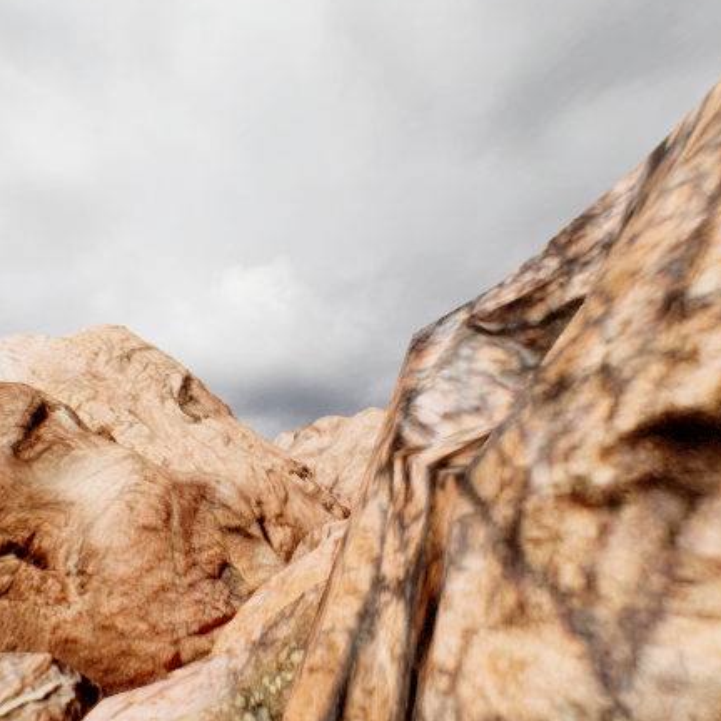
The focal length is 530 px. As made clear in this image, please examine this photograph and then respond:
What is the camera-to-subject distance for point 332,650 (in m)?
4.35

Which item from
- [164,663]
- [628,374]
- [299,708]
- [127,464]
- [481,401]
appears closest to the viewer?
[628,374]

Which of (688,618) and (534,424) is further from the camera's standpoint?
(534,424)

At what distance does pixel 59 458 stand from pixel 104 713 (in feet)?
25.9

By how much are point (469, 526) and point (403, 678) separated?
116 cm

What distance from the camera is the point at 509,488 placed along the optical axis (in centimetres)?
307

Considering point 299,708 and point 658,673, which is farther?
point 299,708

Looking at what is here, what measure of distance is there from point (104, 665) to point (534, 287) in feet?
50.5

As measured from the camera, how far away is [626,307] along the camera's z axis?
10.4 ft

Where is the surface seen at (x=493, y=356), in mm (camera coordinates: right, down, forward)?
(1479, -11, 6225)

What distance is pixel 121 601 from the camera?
47.9ft

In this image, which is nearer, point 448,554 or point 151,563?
point 448,554

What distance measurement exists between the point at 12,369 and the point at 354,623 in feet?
92.2

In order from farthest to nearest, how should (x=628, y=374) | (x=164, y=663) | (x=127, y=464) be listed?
(x=127, y=464), (x=164, y=663), (x=628, y=374)

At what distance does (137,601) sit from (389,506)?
13599 mm

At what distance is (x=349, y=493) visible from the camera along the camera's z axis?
5652 centimetres

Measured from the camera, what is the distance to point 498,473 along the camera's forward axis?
3198 mm

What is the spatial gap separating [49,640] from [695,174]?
56.0 feet

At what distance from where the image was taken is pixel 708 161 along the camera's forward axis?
351 cm

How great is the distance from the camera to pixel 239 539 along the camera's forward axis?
1904cm

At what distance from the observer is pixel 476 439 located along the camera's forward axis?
4.65m

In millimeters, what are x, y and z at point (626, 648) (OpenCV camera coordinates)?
(1126, 1237, 2278)

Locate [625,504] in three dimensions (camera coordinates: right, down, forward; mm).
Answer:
(1199, 674, 2500)
